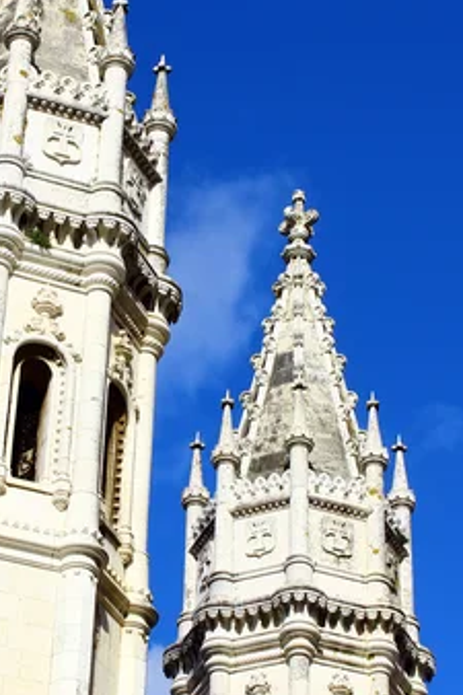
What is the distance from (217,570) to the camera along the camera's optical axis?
4092 centimetres

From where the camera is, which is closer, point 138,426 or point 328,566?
point 138,426

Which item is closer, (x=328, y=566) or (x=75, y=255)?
(x=75, y=255)

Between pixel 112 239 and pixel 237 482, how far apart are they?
14.6 metres

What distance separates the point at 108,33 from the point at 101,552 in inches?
318

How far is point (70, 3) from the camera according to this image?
1249 inches

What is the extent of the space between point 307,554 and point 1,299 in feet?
46.5

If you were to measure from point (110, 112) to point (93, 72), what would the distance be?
1.02 m

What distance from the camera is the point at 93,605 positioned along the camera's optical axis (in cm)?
2567

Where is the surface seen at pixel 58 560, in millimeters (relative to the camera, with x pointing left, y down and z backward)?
(1882, 2319, -25911)

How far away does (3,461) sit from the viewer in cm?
2630

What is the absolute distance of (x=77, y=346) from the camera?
90.6 ft

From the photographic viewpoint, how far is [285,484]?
41668mm

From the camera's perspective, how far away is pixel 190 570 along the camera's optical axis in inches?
1672

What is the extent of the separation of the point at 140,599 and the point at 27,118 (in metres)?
6.24

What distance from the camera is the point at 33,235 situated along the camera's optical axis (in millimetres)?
28164

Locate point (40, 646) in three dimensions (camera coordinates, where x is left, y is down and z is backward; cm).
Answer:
(204, 319, -2534)

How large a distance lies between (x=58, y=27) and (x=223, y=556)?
12.9 meters

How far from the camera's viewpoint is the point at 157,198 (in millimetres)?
30454

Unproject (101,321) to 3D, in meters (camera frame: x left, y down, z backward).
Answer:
(1.51, -0.30, -27.77)

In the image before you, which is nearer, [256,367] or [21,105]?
[21,105]
